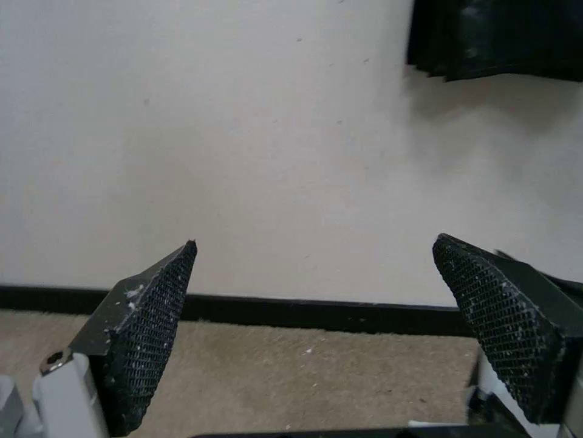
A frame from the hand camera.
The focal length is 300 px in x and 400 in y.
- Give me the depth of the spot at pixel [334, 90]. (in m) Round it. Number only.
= 0.48
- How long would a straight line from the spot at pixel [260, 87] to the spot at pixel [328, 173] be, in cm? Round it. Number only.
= 16
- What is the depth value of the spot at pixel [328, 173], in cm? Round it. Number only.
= 53
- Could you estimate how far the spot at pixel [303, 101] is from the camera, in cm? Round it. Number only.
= 49
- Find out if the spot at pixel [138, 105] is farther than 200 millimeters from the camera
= Yes
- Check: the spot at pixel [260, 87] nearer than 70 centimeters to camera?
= Yes
